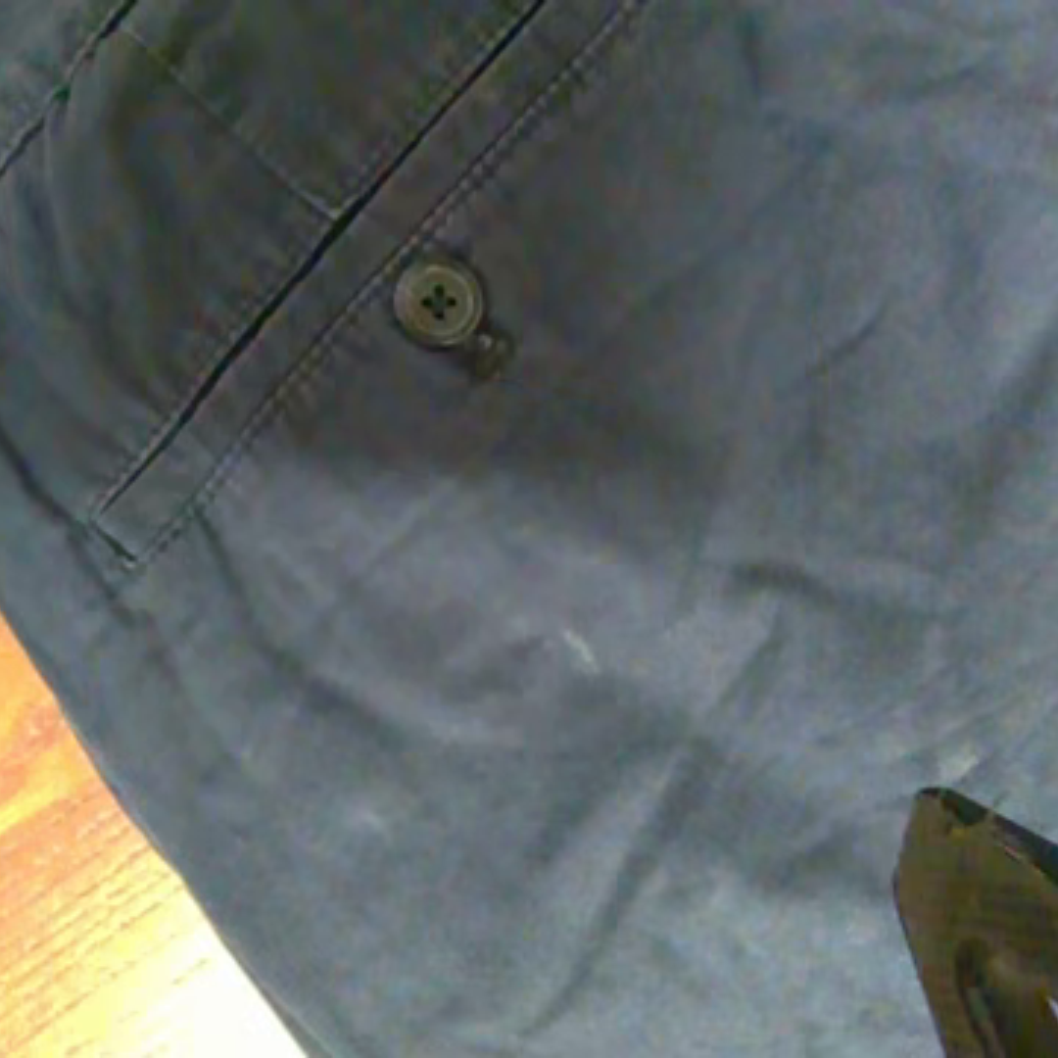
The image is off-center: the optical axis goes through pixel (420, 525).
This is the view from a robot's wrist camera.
Operator: How is the button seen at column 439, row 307 positioned relative to the camera? Give its x, y, z in inches, where the axes are x right, y down, z forward.
Robot: (0.1, -1.5, 6.5)
